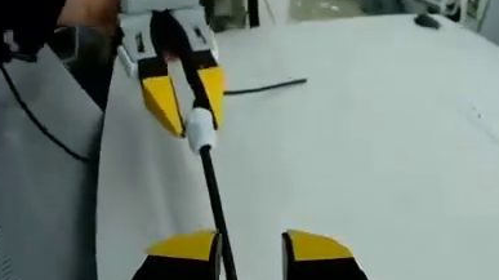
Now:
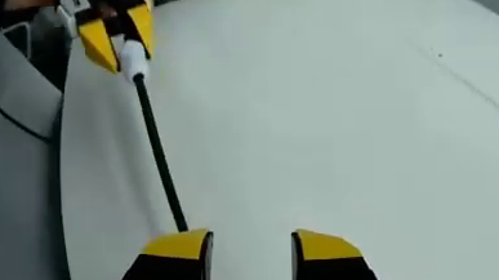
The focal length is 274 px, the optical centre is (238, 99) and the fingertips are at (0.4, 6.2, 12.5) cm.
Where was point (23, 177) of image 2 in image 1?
[57, 196]
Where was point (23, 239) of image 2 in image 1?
[52, 258]
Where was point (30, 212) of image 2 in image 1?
[60, 228]
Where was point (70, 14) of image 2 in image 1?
[132, 59]
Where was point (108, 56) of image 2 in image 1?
[173, 117]
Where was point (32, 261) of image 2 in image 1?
[60, 279]
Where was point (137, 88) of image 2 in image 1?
[202, 157]
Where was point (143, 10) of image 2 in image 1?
[214, 73]
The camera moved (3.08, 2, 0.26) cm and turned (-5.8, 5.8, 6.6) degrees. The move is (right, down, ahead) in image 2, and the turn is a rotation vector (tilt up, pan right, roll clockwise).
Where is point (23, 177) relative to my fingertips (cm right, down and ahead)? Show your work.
In image 1: (57, 196)
Lens distortion: too large to triangulate
Estimated depth: about 22.7 cm
Right of the camera: about -24.0 cm
Down from the camera: about 8.8 cm
Offset = (right, down, depth) - fingertips = (-24.0, 8.8, 22.7) - (0.4, 6.2, 12.5) = (-24.4, 2.6, 10.2) cm
Would the fingertips close on that exact spot? no
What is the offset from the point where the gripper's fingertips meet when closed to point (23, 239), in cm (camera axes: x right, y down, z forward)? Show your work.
In image 1: (52, 258)
Lens distortion: too large to triangulate
Estimated depth: about 17.6 cm
Right of the camera: about -20.7 cm
Down from the camera: about 13.5 cm
Offset = (right, down, depth) - fingertips = (-20.7, 13.5, 17.6) - (0.4, 6.2, 12.5) = (-21.1, 7.3, 5.1) cm
Would the fingertips close on that exact spot? no
